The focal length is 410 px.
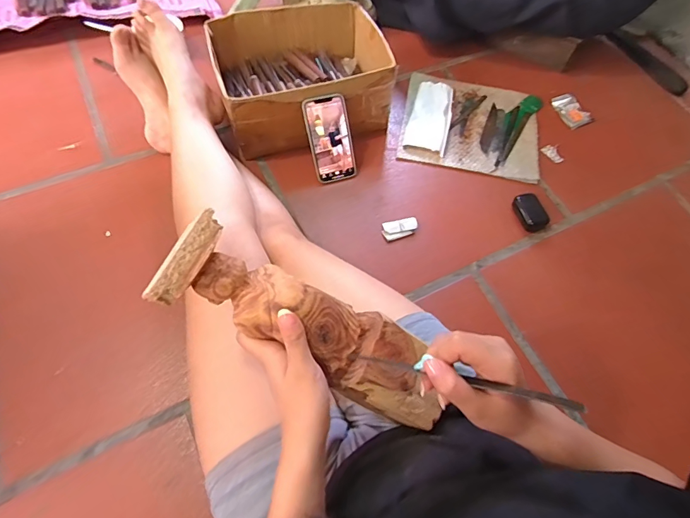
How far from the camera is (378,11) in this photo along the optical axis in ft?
3.45

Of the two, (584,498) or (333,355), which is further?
(333,355)

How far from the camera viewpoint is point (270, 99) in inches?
28.48

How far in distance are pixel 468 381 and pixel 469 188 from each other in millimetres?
562

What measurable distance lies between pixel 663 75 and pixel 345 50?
0.85 meters

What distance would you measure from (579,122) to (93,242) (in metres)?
1.06

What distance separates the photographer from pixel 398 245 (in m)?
0.77

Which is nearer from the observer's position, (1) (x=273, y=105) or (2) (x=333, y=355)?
(2) (x=333, y=355)

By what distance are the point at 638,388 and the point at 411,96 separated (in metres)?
0.76

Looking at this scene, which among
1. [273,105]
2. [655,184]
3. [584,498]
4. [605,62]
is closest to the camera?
[584,498]

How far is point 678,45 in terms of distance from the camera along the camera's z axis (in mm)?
1057

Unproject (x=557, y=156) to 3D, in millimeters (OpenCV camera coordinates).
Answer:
(484, -233, 877)

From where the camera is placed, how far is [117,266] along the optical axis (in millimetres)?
736

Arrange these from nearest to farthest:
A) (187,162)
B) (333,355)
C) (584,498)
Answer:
(584,498), (333,355), (187,162)

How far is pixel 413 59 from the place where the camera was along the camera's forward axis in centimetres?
107.0

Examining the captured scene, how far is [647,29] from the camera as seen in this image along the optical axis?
1105 mm

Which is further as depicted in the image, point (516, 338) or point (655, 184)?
point (655, 184)

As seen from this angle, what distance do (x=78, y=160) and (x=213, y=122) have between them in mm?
302

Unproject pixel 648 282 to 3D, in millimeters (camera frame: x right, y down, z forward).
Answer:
(600, 46, 748)

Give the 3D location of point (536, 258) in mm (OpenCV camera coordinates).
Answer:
(375, -1, 757)

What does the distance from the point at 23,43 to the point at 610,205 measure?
1.36m

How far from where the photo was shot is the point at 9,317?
0.67m

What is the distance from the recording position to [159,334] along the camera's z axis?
27.41 inches
